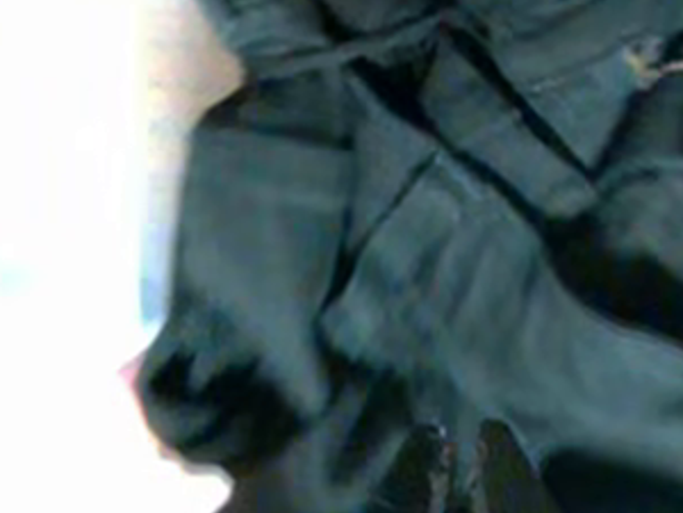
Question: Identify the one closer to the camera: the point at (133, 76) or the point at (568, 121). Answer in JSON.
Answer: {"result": "point at (568, 121)"}

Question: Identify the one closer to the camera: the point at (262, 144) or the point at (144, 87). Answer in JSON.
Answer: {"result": "point at (262, 144)"}

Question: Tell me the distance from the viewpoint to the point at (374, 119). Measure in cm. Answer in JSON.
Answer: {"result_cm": 18.0}

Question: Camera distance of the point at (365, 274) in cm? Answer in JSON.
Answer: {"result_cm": 19.0}

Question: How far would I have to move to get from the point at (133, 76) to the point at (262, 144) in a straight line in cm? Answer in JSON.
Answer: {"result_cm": 8.8}

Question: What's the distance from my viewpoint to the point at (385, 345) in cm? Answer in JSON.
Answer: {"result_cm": 19.6}

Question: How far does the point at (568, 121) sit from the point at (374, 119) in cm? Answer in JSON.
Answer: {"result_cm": 4.9}

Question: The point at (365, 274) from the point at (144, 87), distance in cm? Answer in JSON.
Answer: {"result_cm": 11.2}

